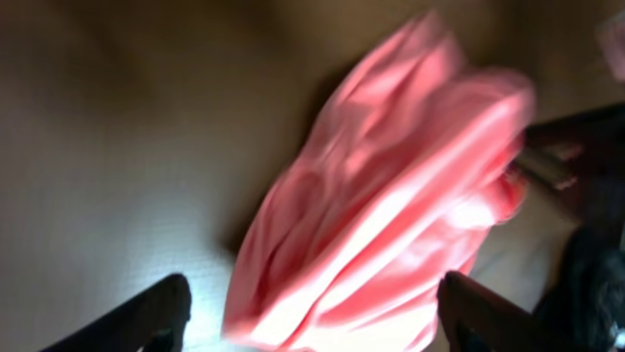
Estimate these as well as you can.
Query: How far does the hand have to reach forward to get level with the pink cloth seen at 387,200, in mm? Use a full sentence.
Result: The fingertips would come level with the pink cloth seen at 387,200 after a forward move of 84mm.
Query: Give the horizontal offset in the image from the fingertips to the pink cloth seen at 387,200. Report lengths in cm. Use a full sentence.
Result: Seen from the wrist camera, the pink cloth seen at 387,200 is offset from the fingertips by 4.1cm to the right.
